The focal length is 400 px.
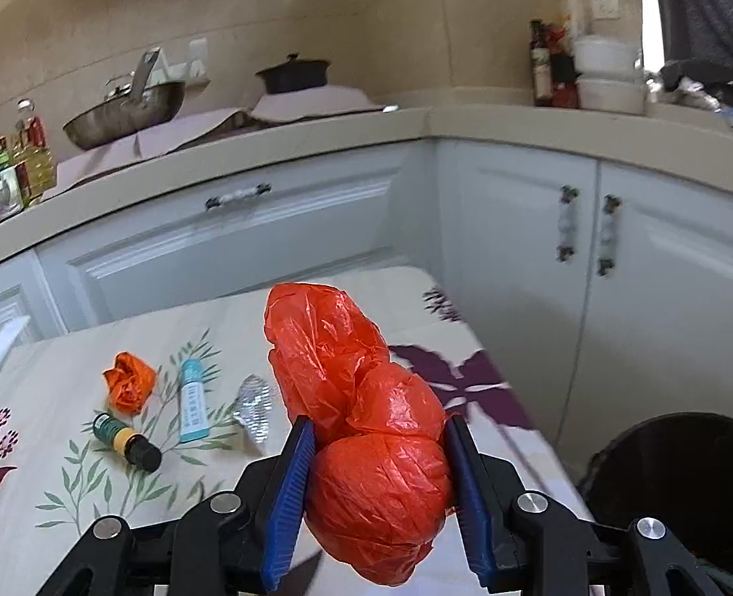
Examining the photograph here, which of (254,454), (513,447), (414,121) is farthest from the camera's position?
(414,121)

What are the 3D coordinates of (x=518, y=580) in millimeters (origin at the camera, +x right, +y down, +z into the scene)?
(29, 53, 59)

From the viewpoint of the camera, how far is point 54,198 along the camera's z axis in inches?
20.23

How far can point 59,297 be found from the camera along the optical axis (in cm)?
58.3

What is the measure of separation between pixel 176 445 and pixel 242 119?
618mm

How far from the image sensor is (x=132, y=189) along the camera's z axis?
0.57 metres

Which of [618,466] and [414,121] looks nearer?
[618,466]

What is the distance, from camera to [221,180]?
65.1 cm

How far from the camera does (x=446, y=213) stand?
85.9 centimetres

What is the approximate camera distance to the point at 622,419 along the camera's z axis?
545 mm

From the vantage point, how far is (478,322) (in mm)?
870

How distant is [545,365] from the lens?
0.70 meters

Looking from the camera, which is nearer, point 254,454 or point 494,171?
point 254,454

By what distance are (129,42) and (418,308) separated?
1185 mm

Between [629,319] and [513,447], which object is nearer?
[513,447]

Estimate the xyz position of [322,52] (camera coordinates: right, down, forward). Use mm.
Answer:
(-147, -789, 1124)

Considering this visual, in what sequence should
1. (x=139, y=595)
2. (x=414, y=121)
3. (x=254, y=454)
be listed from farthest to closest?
(x=414, y=121)
(x=254, y=454)
(x=139, y=595)

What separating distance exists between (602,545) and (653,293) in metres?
0.52

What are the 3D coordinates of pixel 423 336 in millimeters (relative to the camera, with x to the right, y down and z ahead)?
(48, 32, 338)

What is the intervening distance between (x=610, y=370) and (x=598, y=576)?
608mm

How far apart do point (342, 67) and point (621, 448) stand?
1288 millimetres

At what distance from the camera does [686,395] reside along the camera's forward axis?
422mm

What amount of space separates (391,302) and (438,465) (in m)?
0.31
